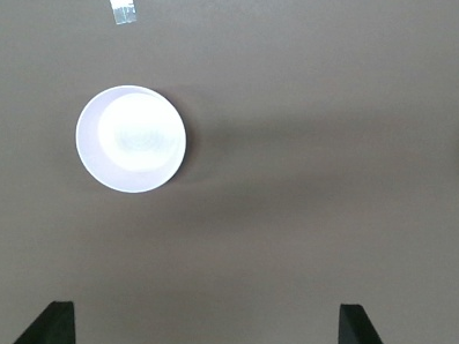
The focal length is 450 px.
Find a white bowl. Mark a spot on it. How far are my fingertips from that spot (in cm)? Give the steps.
Where the fingertips would meet: pixel (209, 312), depth ≈ 16.4 cm
White bowl: pixel (132, 141), depth ≈ 52.5 cm
Forward = object depth − fingertip depth = 52.5 − 16.4 = 36.1 cm
Right of the fingertips ≈ -11.2 cm
Down from the fingertips ≈ -6.5 cm
Straight-line distance = √(forward² + right² + down²) = √(36.1² + (-11.2)² + (-6.5)²) = 38.4 cm
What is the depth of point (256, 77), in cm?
51.4
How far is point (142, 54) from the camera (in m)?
0.506
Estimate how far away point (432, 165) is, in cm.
54.1
